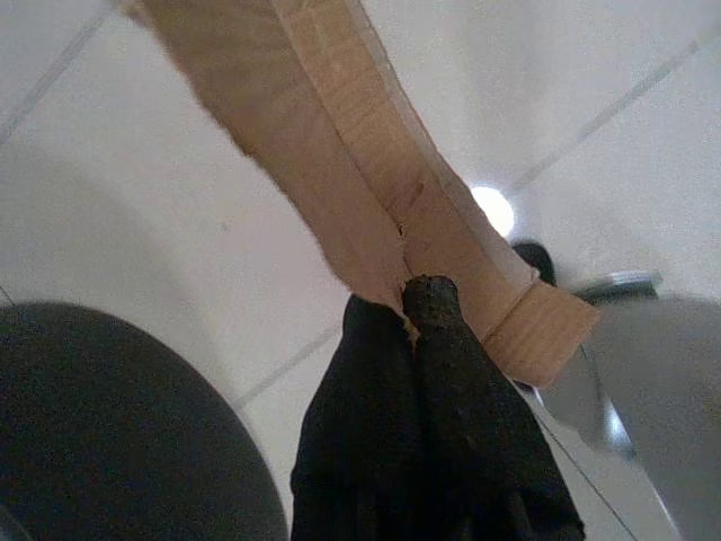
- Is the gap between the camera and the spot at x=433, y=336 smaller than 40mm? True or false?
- false
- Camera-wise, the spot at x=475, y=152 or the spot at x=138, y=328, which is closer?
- the spot at x=475, y=152
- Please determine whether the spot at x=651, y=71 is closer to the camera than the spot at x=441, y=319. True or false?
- false
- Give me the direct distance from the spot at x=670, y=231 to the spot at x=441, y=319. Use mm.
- 581mm
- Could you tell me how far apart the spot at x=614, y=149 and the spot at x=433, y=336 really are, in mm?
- 568mm
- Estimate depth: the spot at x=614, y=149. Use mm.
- 538mm
